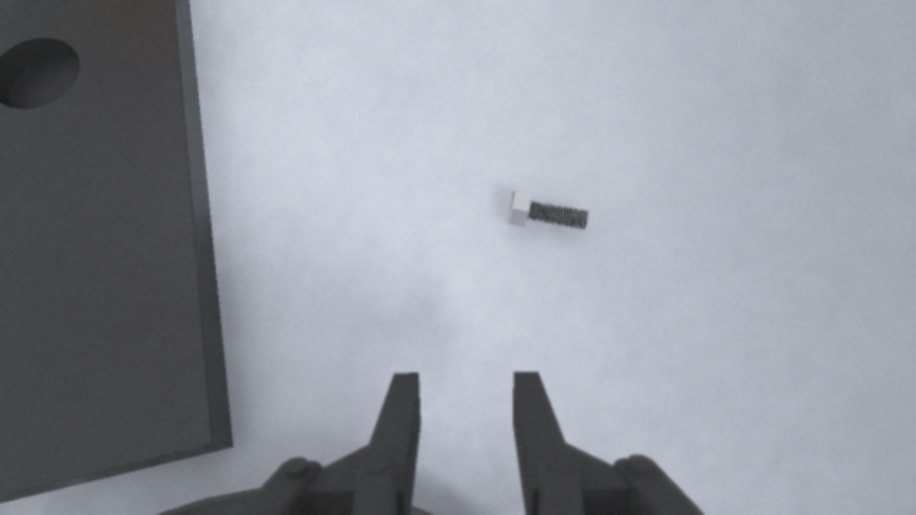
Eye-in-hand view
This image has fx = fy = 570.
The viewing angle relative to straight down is 21 degrees.
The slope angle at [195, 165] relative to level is 89 degrees.
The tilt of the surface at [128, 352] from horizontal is 0 degrees.
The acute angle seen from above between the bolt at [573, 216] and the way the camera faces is 83 degrees.
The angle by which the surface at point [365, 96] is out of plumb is 90 degrees.
